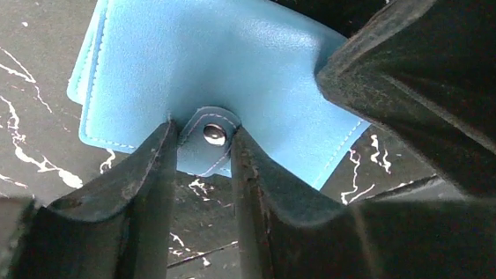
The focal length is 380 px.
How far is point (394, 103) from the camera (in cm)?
10.3
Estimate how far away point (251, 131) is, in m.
0.147
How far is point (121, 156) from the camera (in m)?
0.182
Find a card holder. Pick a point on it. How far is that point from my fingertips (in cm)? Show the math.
Where the fingertips would meet: at (202, 131), depth ≈ 14.9 cm
Card holder: at (211, 47), depth ≈ 12.9 cm
Ahead = object depth - fingertip depth = 12.9 - 14.9 = -2.0 cm
Right of the fingertips ≈ 0.4 cm
Down from the fingertips ≈ -3.1 cm
Distance = √(ahead² + right² + down²) = √((-2.0)² + 0.4² + (-3.1)²) = 3.7 cm
